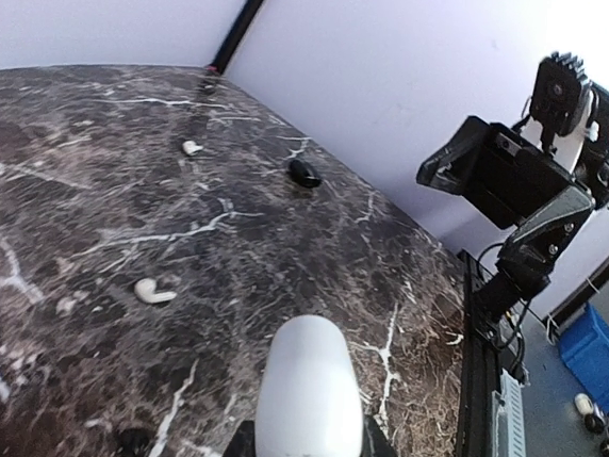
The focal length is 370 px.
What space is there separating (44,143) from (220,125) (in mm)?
295

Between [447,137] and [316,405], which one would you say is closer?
[316,405]

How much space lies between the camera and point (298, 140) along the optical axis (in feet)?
2.268

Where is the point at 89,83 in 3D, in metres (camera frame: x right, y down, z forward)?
(-0.305, -0.209, 0.433)

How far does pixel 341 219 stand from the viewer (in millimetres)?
522

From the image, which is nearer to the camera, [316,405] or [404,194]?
[316,405]

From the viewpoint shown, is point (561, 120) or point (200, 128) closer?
point (561, 120)

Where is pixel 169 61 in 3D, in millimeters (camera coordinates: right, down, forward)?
(-284, -356, 686)

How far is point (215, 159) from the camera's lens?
1.513 ft

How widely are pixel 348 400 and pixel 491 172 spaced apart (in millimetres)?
251

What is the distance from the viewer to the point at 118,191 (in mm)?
315

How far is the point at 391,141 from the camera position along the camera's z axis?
75.1cm

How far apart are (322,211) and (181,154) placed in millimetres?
206

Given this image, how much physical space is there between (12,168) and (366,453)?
34.7cm

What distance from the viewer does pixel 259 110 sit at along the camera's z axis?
0.709 metres

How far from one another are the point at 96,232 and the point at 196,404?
15.9cm

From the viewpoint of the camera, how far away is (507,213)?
25.8cm

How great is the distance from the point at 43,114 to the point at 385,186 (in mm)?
661

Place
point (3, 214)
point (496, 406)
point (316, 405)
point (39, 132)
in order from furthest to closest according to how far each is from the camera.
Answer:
1. point (496, 406)
2. point (39, 132)
3. point (3, 214)
4. point (316, 405)

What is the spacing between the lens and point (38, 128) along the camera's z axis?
0.309m

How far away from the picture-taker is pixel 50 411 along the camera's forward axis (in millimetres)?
150

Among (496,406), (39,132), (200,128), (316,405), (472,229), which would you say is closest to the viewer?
(316,405)

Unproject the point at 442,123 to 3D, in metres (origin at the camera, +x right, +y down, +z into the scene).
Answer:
(0.283, -0.218, 0.696)
